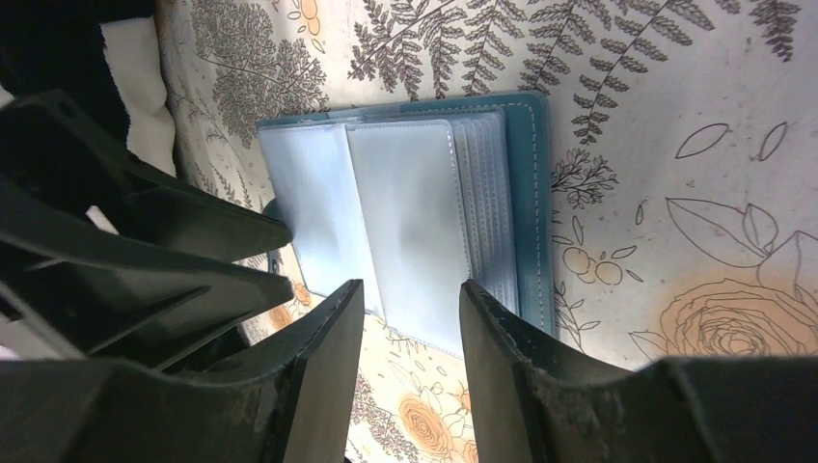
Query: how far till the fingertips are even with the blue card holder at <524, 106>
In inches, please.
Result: Looks like 1 inch.
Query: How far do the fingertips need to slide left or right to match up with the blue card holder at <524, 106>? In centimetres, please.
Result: I'd say 3 centimetres right.
